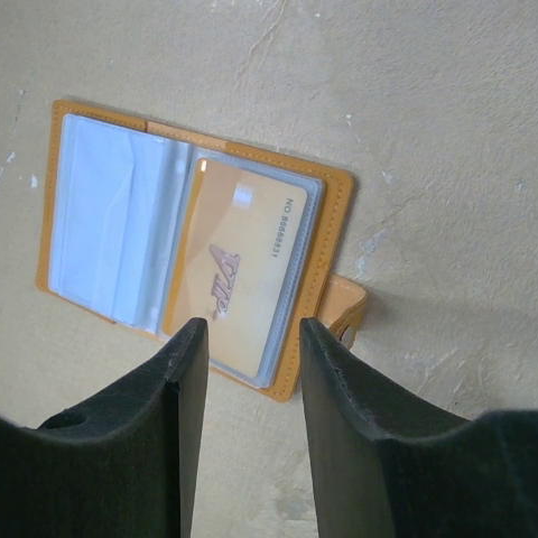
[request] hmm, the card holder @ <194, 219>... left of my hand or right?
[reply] left
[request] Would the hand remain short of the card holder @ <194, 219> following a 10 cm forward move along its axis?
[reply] No.
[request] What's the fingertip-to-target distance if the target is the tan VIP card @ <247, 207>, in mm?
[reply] 77
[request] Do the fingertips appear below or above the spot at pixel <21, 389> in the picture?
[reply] Above.
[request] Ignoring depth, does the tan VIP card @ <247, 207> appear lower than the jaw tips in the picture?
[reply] No.
